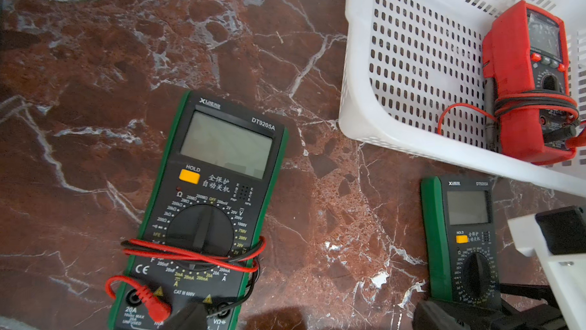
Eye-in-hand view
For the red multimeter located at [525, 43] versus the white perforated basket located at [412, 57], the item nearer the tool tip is the white perforated basket.
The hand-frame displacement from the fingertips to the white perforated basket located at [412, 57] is 12.4 centimeters to the right, 10.4 centimeters up and 23.6 centimeters forward.
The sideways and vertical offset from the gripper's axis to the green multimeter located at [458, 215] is 16.4 centimeters to the right and 4.2 centimeters down.
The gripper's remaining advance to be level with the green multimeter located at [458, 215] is 13.9 centimeters.
